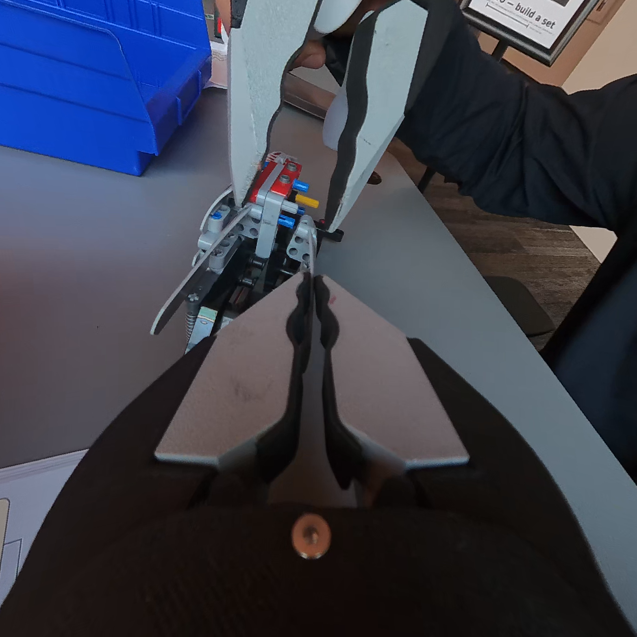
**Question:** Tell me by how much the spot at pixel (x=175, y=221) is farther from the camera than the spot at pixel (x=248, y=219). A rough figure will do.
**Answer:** 10 cm

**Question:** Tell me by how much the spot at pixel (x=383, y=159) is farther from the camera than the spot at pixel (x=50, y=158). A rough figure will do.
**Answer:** 16 cm

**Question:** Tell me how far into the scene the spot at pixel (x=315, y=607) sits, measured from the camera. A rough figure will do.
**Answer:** 4 cm

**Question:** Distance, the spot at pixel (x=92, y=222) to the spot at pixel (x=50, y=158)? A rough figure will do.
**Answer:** 9 cm

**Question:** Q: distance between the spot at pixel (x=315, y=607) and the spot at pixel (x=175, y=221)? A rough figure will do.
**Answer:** 26 cm

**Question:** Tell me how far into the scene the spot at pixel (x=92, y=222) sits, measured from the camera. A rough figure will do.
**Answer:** 23 cm

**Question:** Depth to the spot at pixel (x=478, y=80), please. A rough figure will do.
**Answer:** 29 cm

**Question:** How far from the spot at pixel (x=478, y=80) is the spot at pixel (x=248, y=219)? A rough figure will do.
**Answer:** 28 cm

